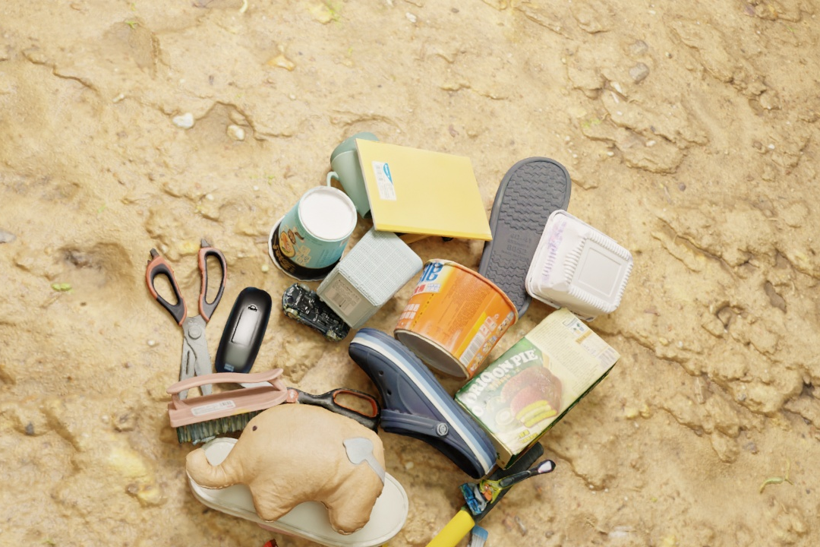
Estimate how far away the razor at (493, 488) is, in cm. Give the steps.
Opposite edges: (462, 493), (555, 466)
True size across the view ≈ 12.8 cm
Size in the image = √((555 - 462)² + (493 - 466)²) = 97 px
Focal length ≈ 700 px
Depth = focal length · true size / size in the image = 700 · 12.8 / 97 = 92.4 cm
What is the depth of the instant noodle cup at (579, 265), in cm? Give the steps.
Opposite edges: (535, 249), (625, 286)
True size across the view ≈ 14.6 cm
Size in the image = √((625 - 535)² + (286 - 249)²) = 97 px
Depth = focal length · true size / size in the image = 700 · 14.6 / 97 = 105.4 cm
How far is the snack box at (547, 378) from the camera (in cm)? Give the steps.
Opposite edges: (497, 462), (618, 354)
True size across the view ≈ 23.1 cm
Size in the image = √((618 - 497)² + (462 - 354)²) = 162 px
Depth = focal length · true size / size in the image = 700 · 23.1 / 162 = 99.8 cm
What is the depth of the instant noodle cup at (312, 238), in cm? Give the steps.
Opposite edges: (346, 194), (284, 271)
True size across the view ≈ 13.5 cm
Size in the image = √((346 - 284)² + (271 - 194)²) = 99 px
Depth = focal length · true size / size in the image = 700 · 13.5 / 99 = 95.5 cm
